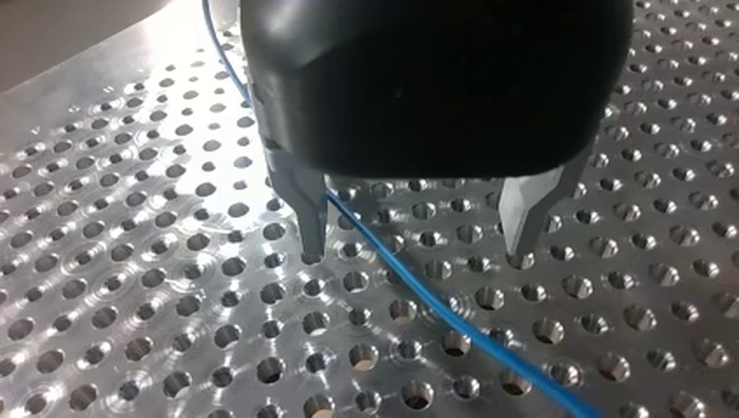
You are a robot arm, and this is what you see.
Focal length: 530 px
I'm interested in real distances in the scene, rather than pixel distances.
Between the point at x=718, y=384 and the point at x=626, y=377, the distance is 1.0 inches.
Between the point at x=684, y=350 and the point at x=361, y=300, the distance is 3.8 inches.
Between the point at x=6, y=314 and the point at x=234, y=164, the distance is 3.9 inches.
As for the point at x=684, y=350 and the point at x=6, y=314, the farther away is the point at x=6, y=314.
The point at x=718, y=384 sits 5.8 inches from the camera.
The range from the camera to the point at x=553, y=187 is 5.4 inches.
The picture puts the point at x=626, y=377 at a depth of 6.0 inches.
